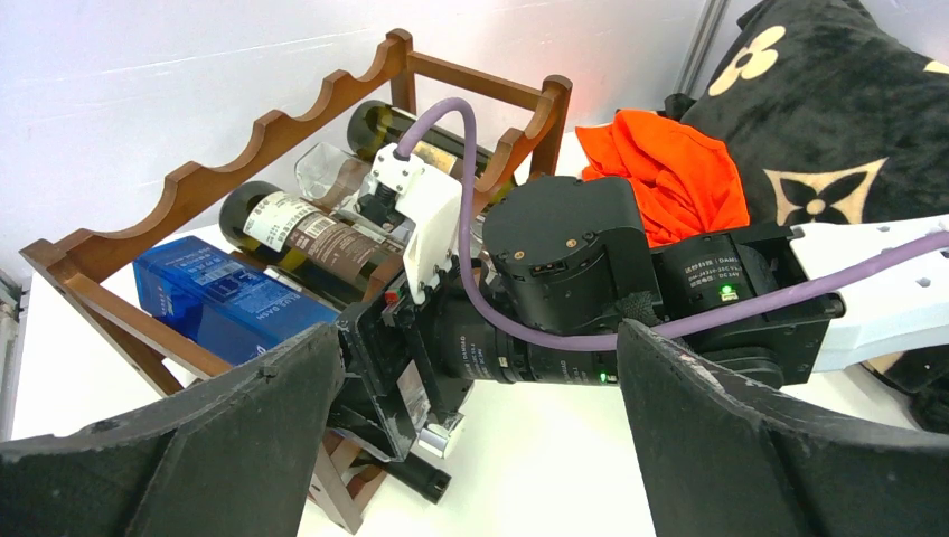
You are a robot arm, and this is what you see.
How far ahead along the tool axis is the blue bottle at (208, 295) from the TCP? 5.8 in
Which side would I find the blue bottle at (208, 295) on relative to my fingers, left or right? left
